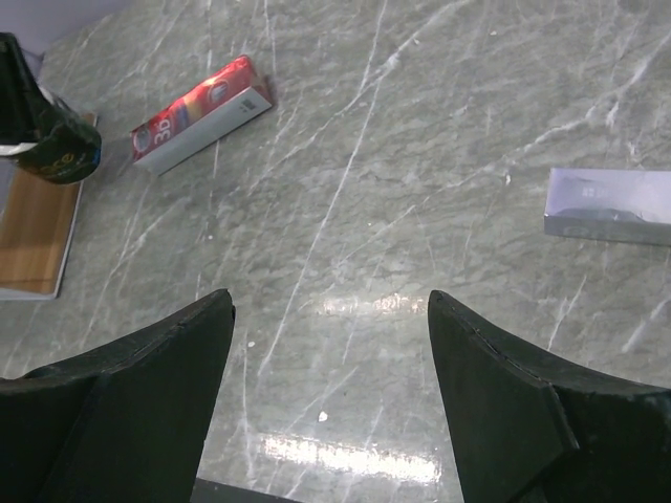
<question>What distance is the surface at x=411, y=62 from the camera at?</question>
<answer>Close to 42.4 cm.</answer>
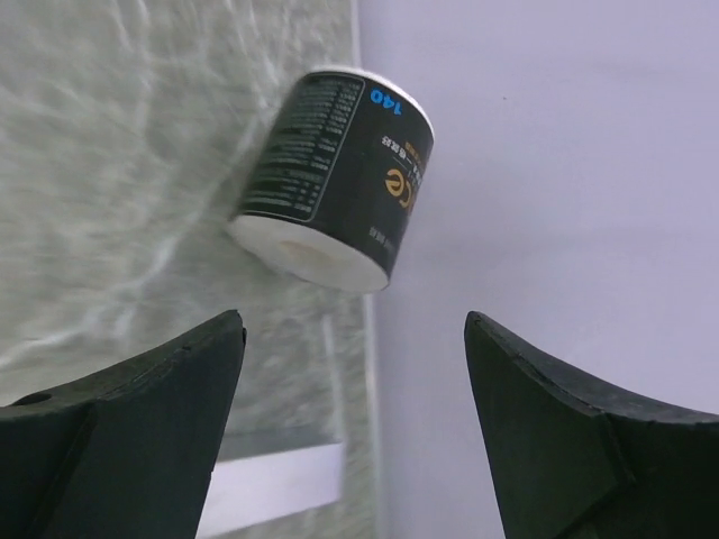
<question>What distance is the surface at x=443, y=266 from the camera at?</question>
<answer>Close to 36.7 cm.</answer>
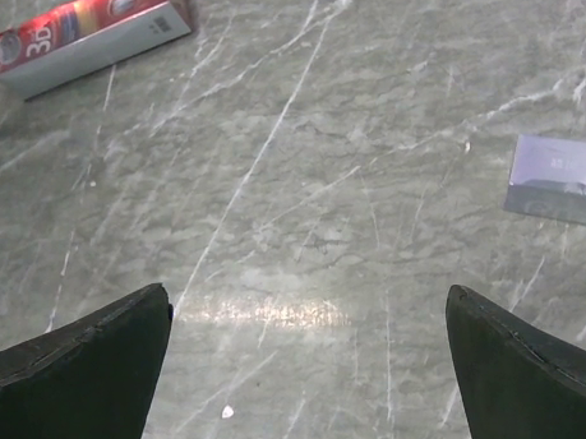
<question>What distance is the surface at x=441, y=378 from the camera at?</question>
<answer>Close to 32.4 cm.</answer>
